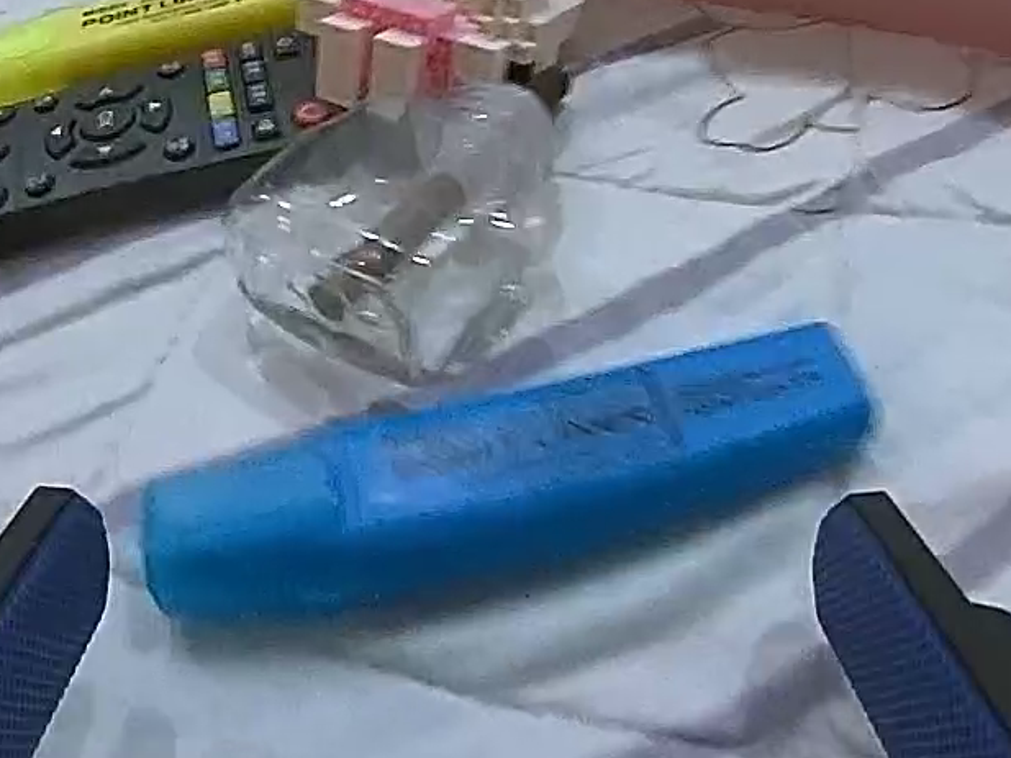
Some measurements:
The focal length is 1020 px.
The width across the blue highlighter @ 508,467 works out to 1.1 inches.
